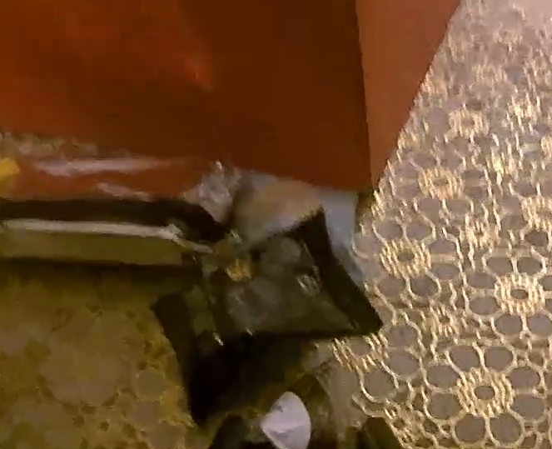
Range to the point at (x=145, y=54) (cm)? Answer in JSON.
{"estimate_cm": 25.2}
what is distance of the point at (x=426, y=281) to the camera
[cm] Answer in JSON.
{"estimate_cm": 24.1}
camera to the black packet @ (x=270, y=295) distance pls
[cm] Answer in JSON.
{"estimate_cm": 20.7}
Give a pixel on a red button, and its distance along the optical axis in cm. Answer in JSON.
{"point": null, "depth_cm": null}
